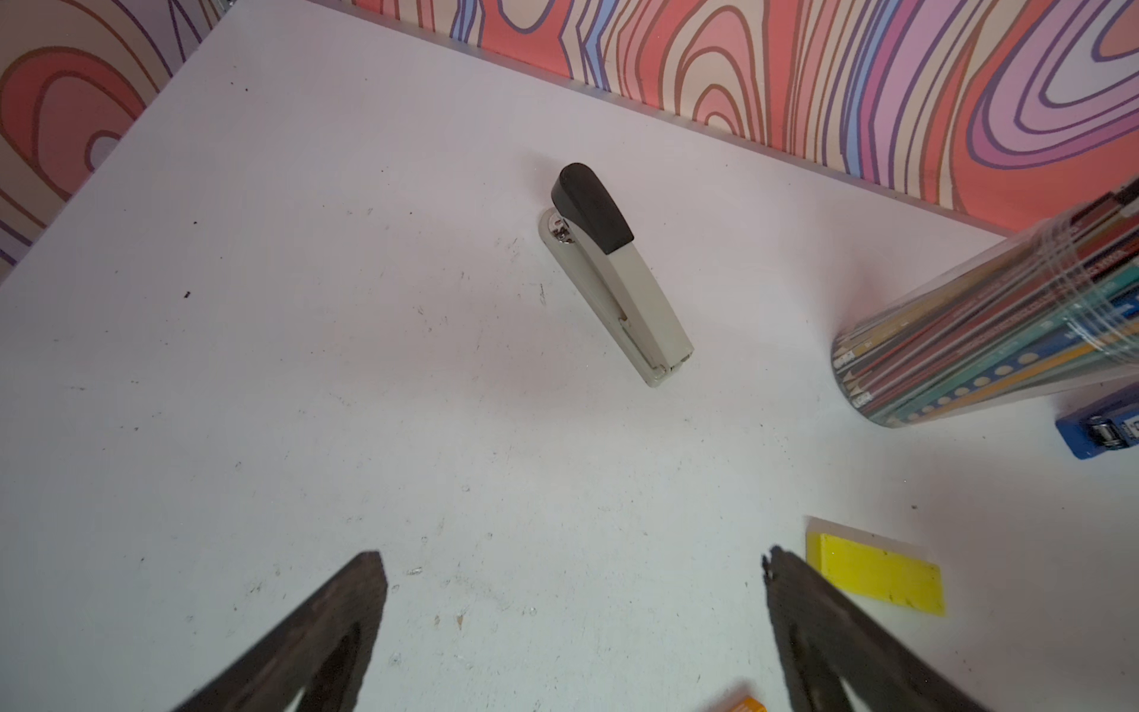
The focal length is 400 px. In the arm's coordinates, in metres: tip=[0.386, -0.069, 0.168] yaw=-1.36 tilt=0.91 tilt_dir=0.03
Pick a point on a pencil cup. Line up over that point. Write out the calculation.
Pencil cup: pixel (1026, 320)
Spot straight below the gripper: (514, 556)
Offset right in the image ≈ 0.247 m
Offset up in the image ≈ 0.103 m
Image right, in the arm's axes = (cos(yaw), sin(yaw)) = (cos(-1.36), sin(-1.36)) = (0.209, -0.978)
Image up, in the arm's axes = (-sin(yaw), cos(yaw)) = (0.978, 0.209)
Move = offset right × image right + offset up × image up = 0.247 × (0.209, -0.978) + 0.103 × (0.978, 0.209) = (0.152, -0.220) m
Goal = tip + move = (0.386, -0.069) + (0.152, -0.220) = (0.538, -0.289) m
Length of the move = √(0.152² + (-0.220)²) = 0.267 m
Lined up to begin with (within 0.02 m)? 0.267 ≥ 0.02, so no
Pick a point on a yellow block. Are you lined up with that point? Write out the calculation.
Yellow block: pixel (872, 572)
Spot straight below the gripper: (514, 556)
Offset right in the image ≈ 0.224 m
Offset up in the image ≈ -0.011 m
Image right, in the arm's axes = (cos(yaw), sin(yaw)) = (cos(-1.36), sin(-1.36)) = (0.209, -0.978)
Image up, in the arm's axes = (-sin(yaw), cos(yaw)) = (0.978, 0.209)
Move = offset right × image right + offset up × image up = 0.224 × (0.209, -0.978) + (-0.011) × (0.978, 0.209) = (0.036, -0.221) m
Goal = tip + move = (0.386, -0.069) + (0.036, -0.221) = (0.422, -0.290) m
Length of the move = √(0.036² + (-0.221)²) = 0.224 m
Lined up (within 0.02 m)? 0.224 ≥ 0.02, so no
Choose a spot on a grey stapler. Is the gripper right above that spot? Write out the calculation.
Grey stapler: pixel (583, 228)
Spot straight below the gripper: (514, 556)
Offset right in the image ≈ 0.030 m
Offset up in the image ≈ 0.181 m
Image right, in the arm's axes = (cos(yaw), sin(yaw)) = (cos(-1.36), sin(-1.36)) = (0.209, -0.978)
Image up, in the arm's axes = (-sin(yaw), cos(yaw)) = (0.978, 0.209)
Move = offset right × image right + offset up × image up = 0.030 × (0.209, -0.978) + 0.181 × (0.978, 0.209) = (0.183, 0.008) m
Goal = tip + move = (0.386, -0.069) + (0.183, 0.008) = (0.569, -0.061) m
Length of the move = √(0.183² + 0.008²) = 0.183 m
Lined up (within 0.02 m)? 0.183 ≥ 0.02, so no
